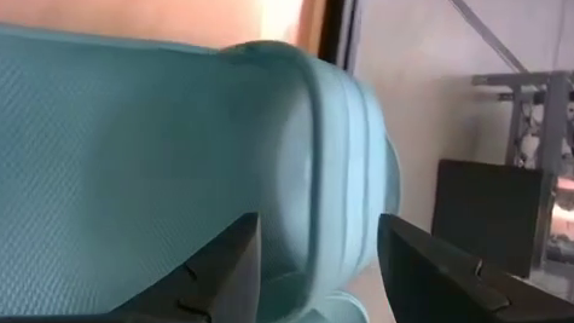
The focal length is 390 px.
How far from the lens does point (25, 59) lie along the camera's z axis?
0.128 m

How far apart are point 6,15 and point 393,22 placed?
6.353ft

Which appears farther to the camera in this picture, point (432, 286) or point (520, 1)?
point (520, 1)

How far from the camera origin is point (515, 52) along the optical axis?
3024 mm

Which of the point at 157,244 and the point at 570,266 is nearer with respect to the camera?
the point at 157,244

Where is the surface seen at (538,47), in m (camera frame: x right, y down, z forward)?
(2.211, -0.999, 3.395)

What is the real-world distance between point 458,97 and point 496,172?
1.756 feet

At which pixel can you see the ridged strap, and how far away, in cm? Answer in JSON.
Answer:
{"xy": [324, 177], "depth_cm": 14.2}

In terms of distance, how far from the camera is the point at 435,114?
7.407 ft

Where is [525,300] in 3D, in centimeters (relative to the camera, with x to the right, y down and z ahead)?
(3.7, 2.1, 6.0)

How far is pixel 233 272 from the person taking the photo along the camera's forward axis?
0.074 m

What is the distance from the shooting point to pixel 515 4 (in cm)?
293.8

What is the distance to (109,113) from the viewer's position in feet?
0.477

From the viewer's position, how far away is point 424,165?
2.236 m

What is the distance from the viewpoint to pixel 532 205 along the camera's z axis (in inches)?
81.64

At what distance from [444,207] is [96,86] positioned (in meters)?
2.515

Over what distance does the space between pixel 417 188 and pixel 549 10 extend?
8.293 ft

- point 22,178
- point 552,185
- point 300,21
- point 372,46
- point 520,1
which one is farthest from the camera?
point 520,1
